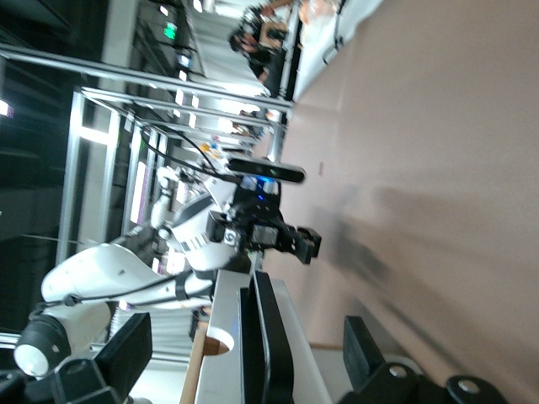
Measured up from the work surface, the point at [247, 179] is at one hundred seventy millimetres.
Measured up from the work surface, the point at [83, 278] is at four hundred twenty-two millimetres.
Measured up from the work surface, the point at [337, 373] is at thirty-nine millimetres.
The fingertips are one hundred seventy millimetres off the work surface.
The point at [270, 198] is one hundred thirty-eight millimetres above the work surface.
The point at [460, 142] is zero millimetres above the work surface.
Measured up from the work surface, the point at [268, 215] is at one hundred thirty-nine millimetres.
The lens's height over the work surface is one hundred ninety millimetres.
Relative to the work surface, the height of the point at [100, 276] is three hundred eighty-nine millimetres.
